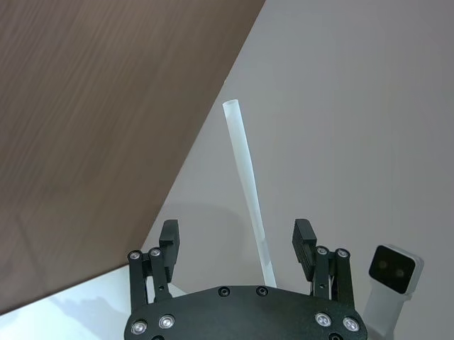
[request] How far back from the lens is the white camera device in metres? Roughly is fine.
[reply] 0.29 m
